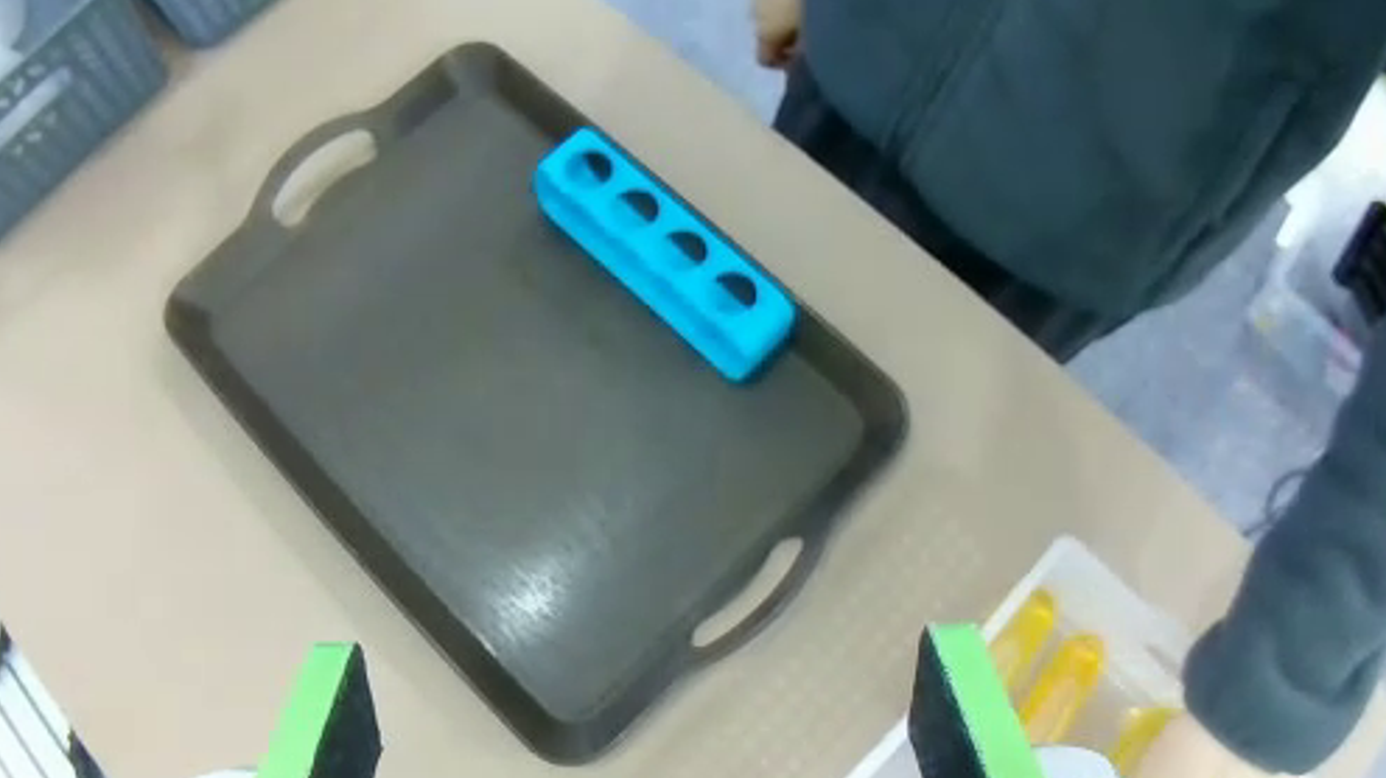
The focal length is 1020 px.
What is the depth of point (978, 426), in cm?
58.5
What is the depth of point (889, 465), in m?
0.55
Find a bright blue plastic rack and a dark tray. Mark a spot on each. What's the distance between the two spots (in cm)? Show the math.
Bright blue plastic rack: at (617, 211), depth ≈ 58.7 cm
Dark tray: at (561, 491), depth ≈ 58.0 cm
Difference across the image ≈ 16.5 cm
Depth difference = 58.7 - 58.0 = 0.7 cm
Distance = sqrt(difference across the image^2 + depth difference^2) = sqrt(16.5^2 + 0.7^2) = 16.5 cm
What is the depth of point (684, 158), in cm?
65.2
